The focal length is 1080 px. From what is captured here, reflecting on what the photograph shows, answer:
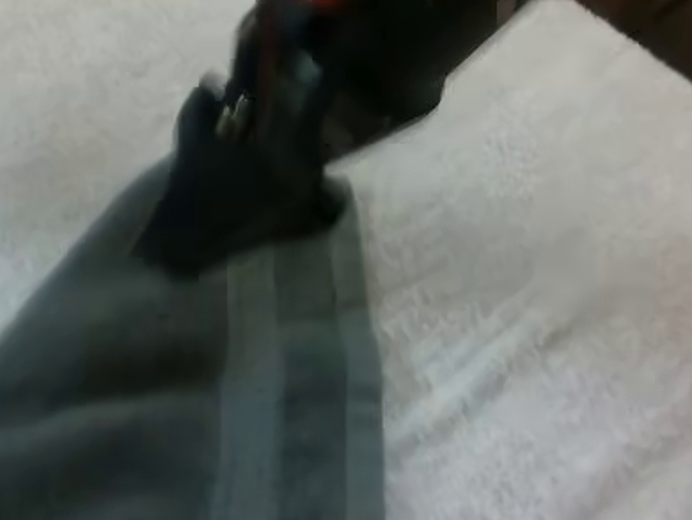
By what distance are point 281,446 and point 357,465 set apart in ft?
0.107

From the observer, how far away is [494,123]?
1.989ft

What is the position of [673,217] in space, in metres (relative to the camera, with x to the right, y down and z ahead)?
(0.177, -0.023, 0.590)

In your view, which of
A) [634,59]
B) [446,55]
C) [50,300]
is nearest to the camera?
[446,55]

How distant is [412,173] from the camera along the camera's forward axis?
0.565m

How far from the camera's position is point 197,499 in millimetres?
417

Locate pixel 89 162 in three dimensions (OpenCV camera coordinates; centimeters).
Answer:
(-12.2, -4.6, 51.6)

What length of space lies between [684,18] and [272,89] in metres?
1.215

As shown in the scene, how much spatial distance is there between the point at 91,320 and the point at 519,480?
0.193 m

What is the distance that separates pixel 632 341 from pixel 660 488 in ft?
0.263

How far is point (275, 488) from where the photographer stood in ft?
1.401

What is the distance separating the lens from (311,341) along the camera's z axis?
47.8cm

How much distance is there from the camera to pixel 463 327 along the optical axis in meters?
0.507

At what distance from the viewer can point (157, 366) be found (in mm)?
447

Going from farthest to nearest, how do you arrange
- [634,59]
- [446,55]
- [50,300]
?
[634,59], [50,300], [446,55]

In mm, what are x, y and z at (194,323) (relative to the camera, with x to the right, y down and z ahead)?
(-66, 28, 465)

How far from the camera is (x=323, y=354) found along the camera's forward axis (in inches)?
18.71

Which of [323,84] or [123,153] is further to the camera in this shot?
[123,153]

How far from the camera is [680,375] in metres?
0.518

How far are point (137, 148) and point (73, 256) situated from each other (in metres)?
0.078

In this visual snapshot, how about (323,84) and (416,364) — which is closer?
(323,84)

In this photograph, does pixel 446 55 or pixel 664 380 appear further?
pixel 664 380

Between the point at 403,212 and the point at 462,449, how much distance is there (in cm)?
13.6
